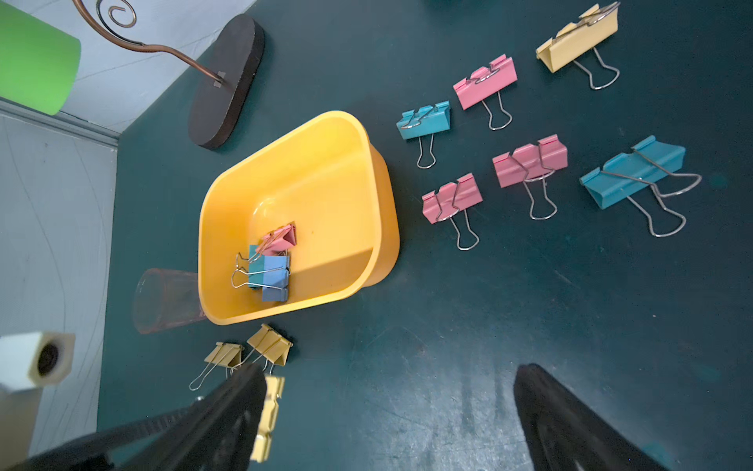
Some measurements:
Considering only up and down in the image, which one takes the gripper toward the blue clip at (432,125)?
up

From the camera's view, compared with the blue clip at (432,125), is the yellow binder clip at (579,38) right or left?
right

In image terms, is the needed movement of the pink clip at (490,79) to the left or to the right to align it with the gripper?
left

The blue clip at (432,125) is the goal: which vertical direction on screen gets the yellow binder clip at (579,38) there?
down

